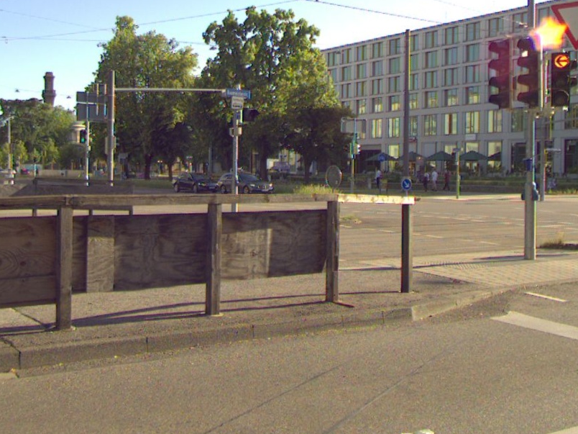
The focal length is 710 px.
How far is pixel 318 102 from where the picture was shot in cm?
5916

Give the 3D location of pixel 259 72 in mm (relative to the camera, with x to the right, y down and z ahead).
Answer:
(-2930, -13065, 65971)

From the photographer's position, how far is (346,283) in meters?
8.39

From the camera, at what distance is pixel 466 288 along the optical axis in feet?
27.8

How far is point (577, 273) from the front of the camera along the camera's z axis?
33.6 ft

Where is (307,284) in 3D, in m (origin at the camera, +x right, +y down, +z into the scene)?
(0.19, 0.74, 8.22)

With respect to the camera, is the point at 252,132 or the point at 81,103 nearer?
the point at 81,103

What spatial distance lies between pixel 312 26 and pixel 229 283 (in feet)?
203

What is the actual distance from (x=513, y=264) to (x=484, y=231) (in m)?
6.33

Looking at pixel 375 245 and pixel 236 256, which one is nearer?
pixel 236 256

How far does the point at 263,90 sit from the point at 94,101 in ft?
93.6

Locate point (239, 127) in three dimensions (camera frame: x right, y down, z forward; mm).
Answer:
(-5160, -8587, 70580)

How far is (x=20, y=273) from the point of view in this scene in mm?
5415

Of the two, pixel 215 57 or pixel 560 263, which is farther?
pixel 215 57

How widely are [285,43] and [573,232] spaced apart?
5248 cm

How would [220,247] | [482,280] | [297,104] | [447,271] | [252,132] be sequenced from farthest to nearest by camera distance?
[252,132]
[297,104]
[447,271]
[482,280]
[220,247]

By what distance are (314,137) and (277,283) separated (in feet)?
174

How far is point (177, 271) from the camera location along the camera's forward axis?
6.39m

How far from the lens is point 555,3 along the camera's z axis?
37.6ft

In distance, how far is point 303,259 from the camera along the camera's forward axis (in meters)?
7.25

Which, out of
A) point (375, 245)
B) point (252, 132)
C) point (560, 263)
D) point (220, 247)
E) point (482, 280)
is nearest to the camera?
point (220, 247)

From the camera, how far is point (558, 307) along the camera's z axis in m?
8.05

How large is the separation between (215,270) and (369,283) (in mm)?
2588
